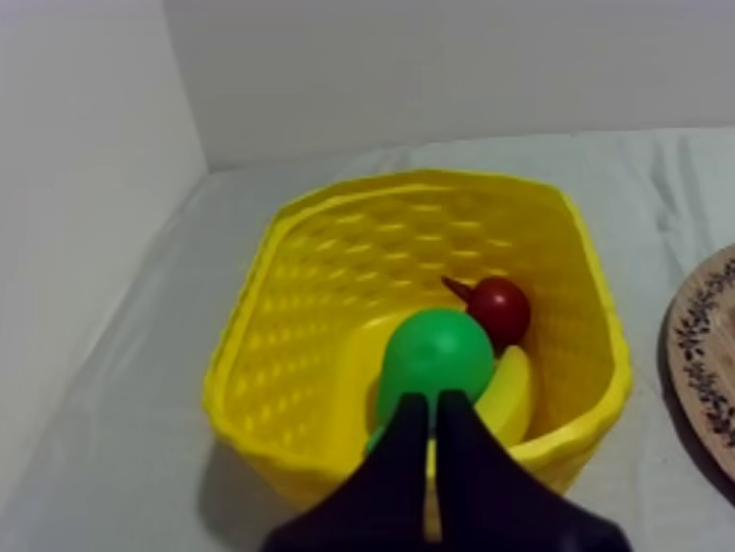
**Question:** how far away is the green toy pear near column 432, row 360 from the camera in this shot
In cm, please. No need to be exact.
**Answer:** 32 cm

**Question:** I'd like the distance from the camera to the surface at column 414, row 41. In cm, please. No need to be exact.
**Answer:** 62 cm

**Question:** Give me the range from the camera to the surface at column 505, row 146. In cm, please. No need to be exact.
**Answer:** 66 cm

